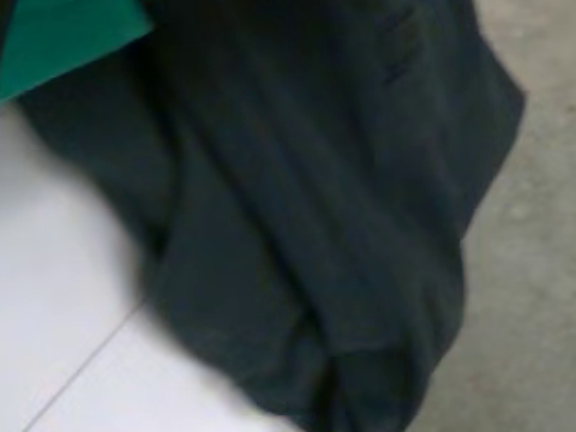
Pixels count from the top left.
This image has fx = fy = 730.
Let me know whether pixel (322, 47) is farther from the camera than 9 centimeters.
Yes.
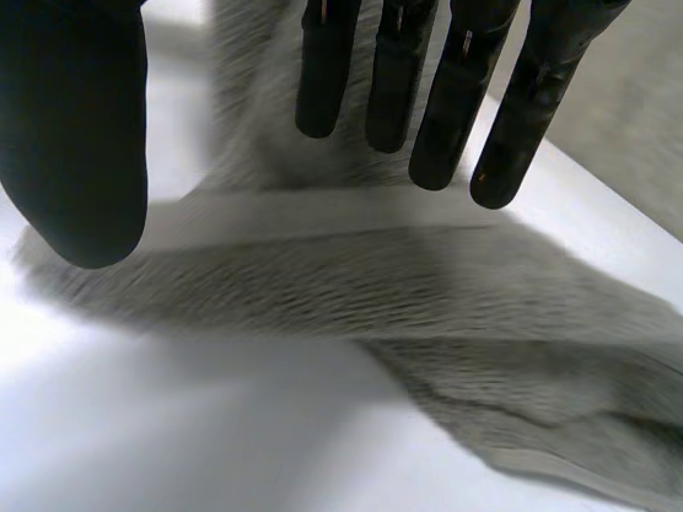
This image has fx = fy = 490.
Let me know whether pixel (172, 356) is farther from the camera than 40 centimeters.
No.
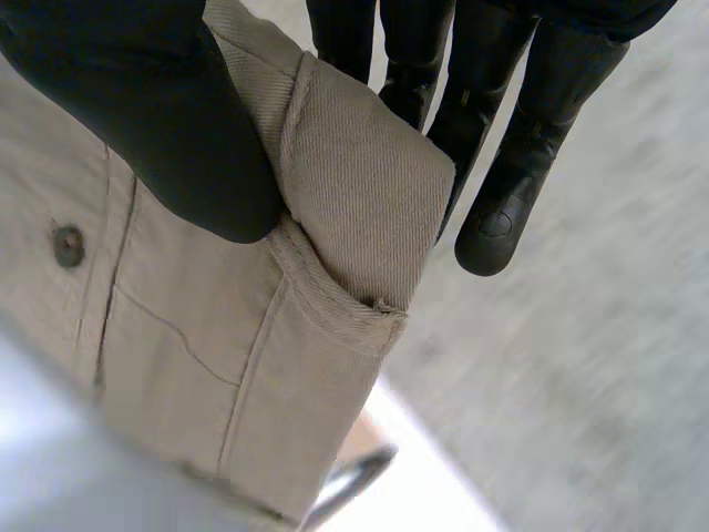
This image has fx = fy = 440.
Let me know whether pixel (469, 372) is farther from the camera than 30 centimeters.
Yes.
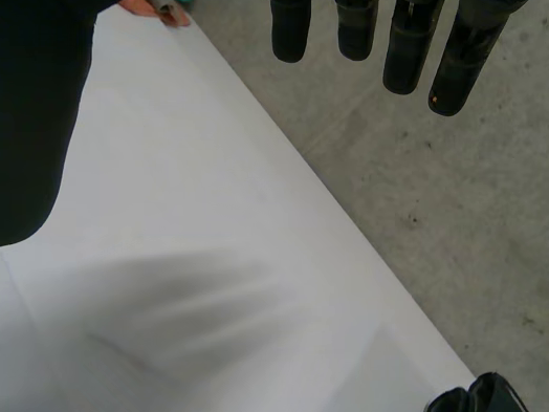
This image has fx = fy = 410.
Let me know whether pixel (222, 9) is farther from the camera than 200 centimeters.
No.
